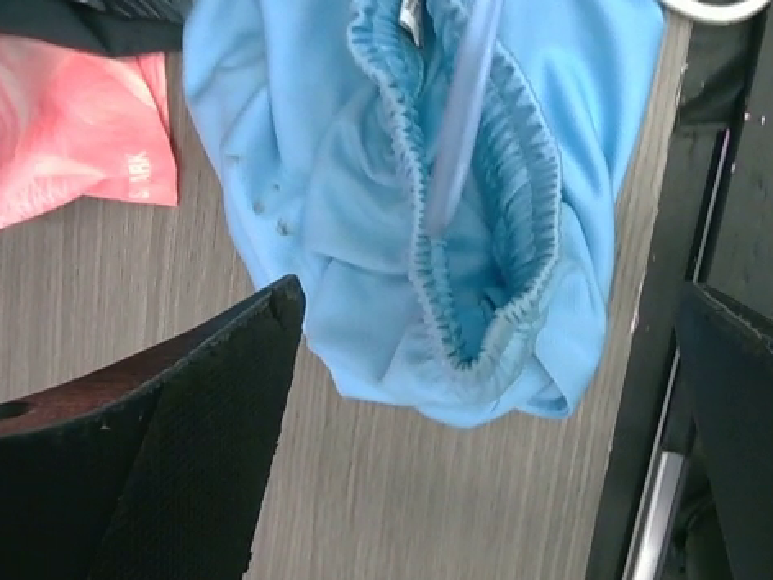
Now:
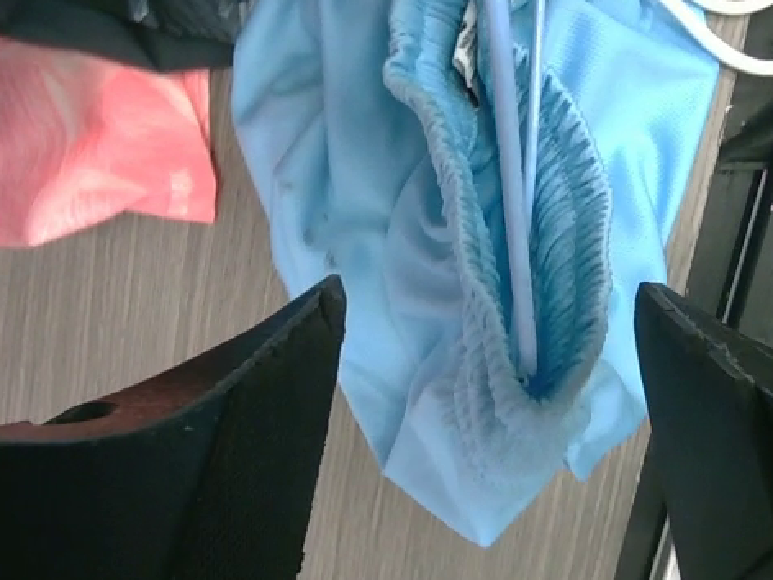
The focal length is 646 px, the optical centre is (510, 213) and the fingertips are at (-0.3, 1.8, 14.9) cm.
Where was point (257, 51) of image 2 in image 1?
[206, 29]
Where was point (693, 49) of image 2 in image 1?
out of view
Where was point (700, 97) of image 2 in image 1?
[647, 42]
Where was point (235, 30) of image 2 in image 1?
[186, 10]
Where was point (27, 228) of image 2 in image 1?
out of view
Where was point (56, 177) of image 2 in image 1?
[11, 163]
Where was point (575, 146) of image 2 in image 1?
[522, 108]
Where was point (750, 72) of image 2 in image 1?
[703, 19]
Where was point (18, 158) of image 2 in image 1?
out of view
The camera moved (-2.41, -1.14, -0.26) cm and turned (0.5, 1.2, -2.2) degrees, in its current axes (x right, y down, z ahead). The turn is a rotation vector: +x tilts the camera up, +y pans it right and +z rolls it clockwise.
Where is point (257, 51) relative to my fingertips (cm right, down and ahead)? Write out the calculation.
In image 1: (206, 29)
Lens distortion: small
Corrected for the turn = (206, 29) rotated by (-0.5, -1.2, 2.2) degrees = (197, 21)
Disparity in x = 197 - 257 = -60 px
Pixels from centre = 197 - 510 = -313 px
Depth = (focal length * move right - pixels from centre * move ahead) / disparity = (646 * (-2.41) - (-313) * (-0.26)) / (-60) = (-1556.86 - 81.38) / (-60) = -1638.24 / (-60) = 27.3 cm
Right of the camera = (x - centre x) * depth / focal length = (257 - 510) * 27.3 / 646 = -10.7 cm
Down from the camera = (y - centre y) * depth / focal length = (51 - 213) * 27.3 / 646 = -6.8 cm
From the fingertips = (right, down, depth) - fingertips = (-10.7, -6.8, 27.3) - (-0.3, 1.8, 14.9) = (-10.4, -8.6, 12.4) cm
Between the fingers? no
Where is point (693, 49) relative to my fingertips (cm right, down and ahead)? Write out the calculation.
In image 1: out of view, so can't triangulate
Depth by eye ≈ 26.6 cm
Right of the camera = (x - centre x) * depth / focal length = (693 - 510) * 26.6 / 646 = 7.5 cm
Down from the camera = (y - centre y) * depth / focal length = (49 - 213) * 26.6 / 646 = -6.8 cm
From the fingertips = (right, down, depth) - fingertips = (7.5, -6.8, 26.6) - (-0.3, 1.8, 14.9) = (7.8, -8.6, 11.7) cm
Between the fingers? no
